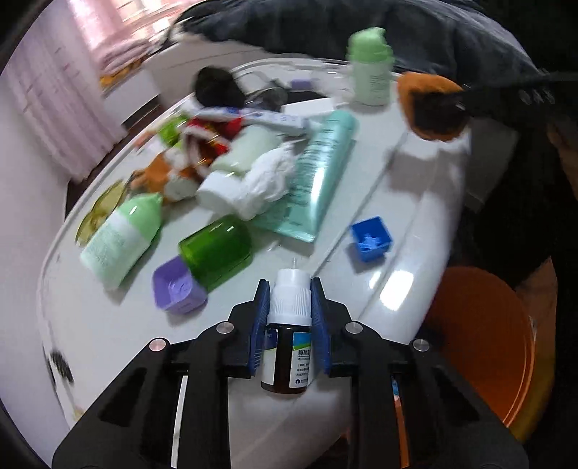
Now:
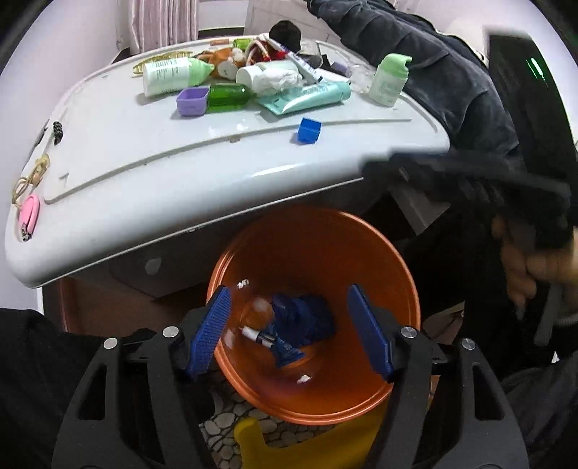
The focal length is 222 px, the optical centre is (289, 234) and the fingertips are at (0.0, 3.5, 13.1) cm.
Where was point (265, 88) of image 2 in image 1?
[262, 208]
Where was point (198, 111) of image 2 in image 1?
[196, 301]
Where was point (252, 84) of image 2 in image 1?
[239, 211]
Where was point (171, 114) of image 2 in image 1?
[165, 316]
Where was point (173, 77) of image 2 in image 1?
[124, 253]
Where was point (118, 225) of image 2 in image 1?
out of view
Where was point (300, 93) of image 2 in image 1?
[308, 176]
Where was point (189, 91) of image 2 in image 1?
[159, 273]
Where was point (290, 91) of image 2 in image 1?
[297, 184]
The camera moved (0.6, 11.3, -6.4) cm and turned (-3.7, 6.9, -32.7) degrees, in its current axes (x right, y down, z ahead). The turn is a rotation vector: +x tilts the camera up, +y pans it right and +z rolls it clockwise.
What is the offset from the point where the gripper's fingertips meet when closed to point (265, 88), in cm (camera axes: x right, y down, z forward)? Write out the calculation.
Same point in image 1: (262, 208)
Lens distortion: too large to triangulate
Depth by eye ≈ 19.7 cm
Right of the camera ≈ -2.6 cm
Down from the camera ≈ -15.4 cm
From the fingertips = (right, down, depth) - fingertips = (-2.6, -15.4, 19.7) - (0.0, 3.5, 13.1) = (-2.6, -18.9, 6.6) cm
Between the fingers? no
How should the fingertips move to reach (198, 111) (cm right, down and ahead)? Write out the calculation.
Same point in image 1: (196, 301)
Lens distortion: too large to triangulate
Depth by eye ≈ 18.2 cm
Right of the camera ≈ -9.0 cm
Down from the camera ≈ -12.2 cm
From the fingertips = (right, down, depth) - fingertips = (-9.0, -12.2, 18.2) - (0.0, 3.5, 13.1) = (-9.0, -15.7, 5.1) cm
Between the fingers? no
